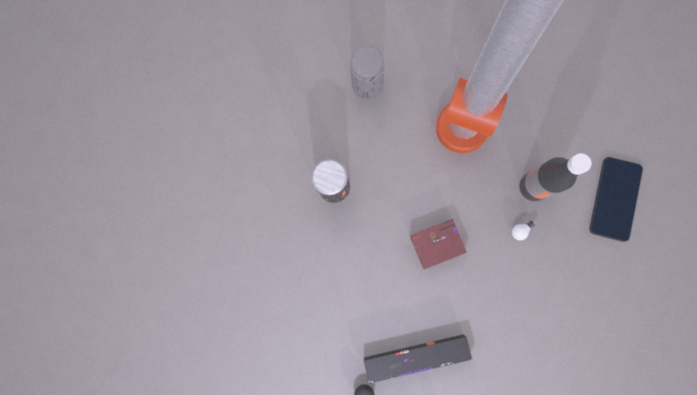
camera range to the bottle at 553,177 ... 85 centimetres
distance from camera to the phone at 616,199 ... 99 centimetres
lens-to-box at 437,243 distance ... 97 centimetres
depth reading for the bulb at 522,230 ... 97 centimetres
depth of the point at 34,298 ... 103 centimetres
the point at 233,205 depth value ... 103 centimetres
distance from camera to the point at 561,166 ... 82 centimetres
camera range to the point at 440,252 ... 97 centimetres
